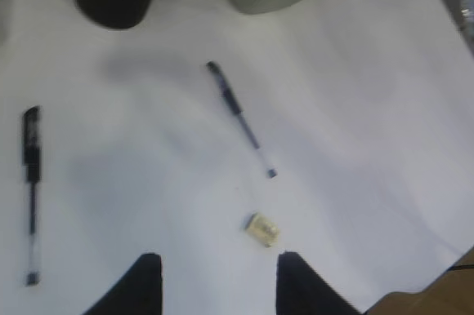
What's your best estimate of how long the eraser is? Answer in cm. A rough figure will do. Return JSON.
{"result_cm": 4}
Please tell me the depth of the eraser as seen from the camera. Answer in cm. A rough figure will do. Return JSON.
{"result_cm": 42}
